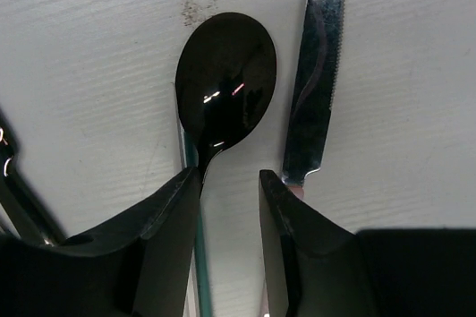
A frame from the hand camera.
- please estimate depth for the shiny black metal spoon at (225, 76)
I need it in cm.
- The depth is 12.8 cm.
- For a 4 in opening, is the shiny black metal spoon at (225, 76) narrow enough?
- Yep
